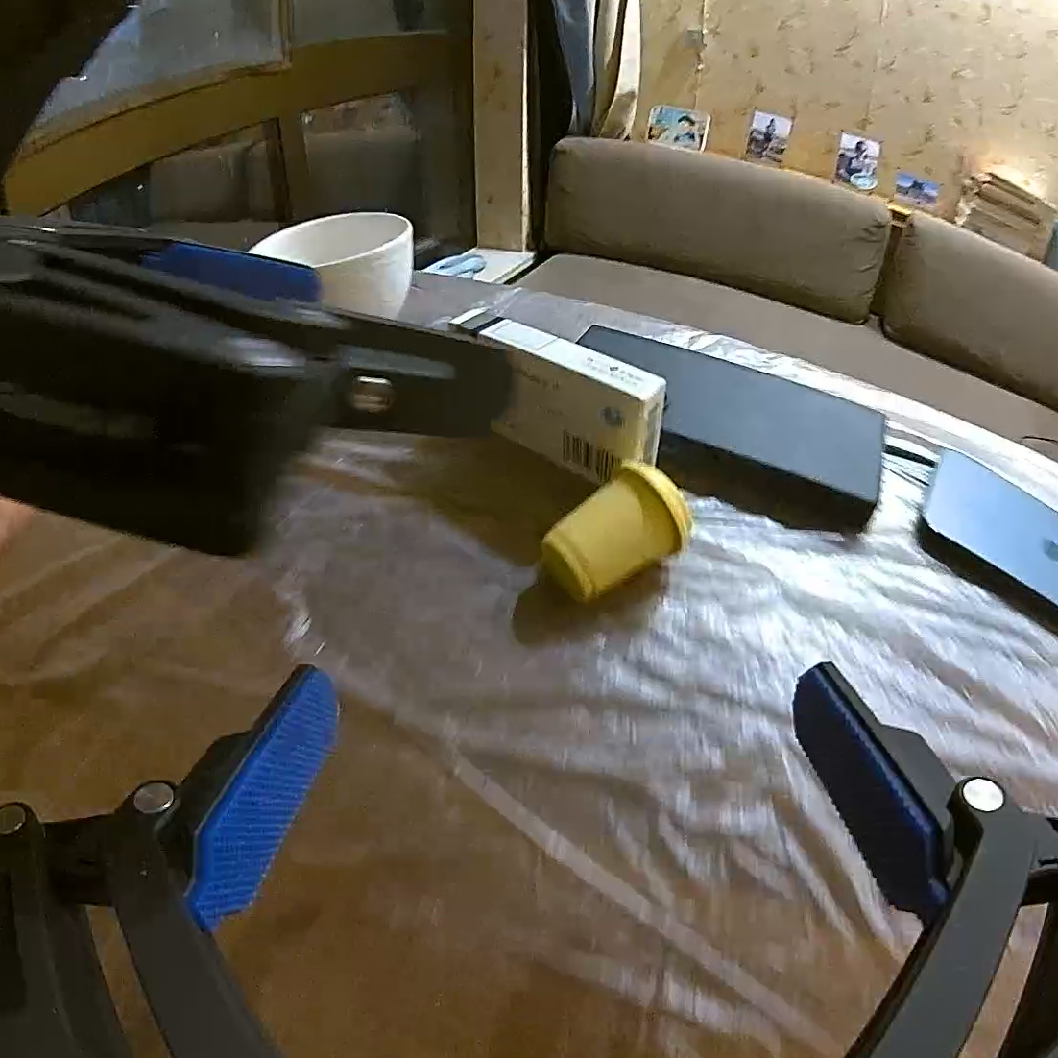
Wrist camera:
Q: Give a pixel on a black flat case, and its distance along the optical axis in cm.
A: x=762, y=427, 24.7 centimeters
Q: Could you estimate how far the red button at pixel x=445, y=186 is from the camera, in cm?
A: no red button visible
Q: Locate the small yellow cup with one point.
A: x=613, y=538
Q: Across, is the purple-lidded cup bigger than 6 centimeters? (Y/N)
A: not in this picture
